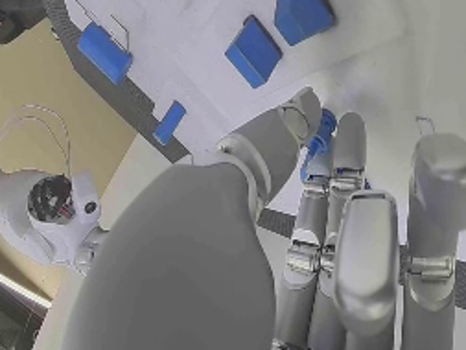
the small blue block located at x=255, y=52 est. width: 20 mm.
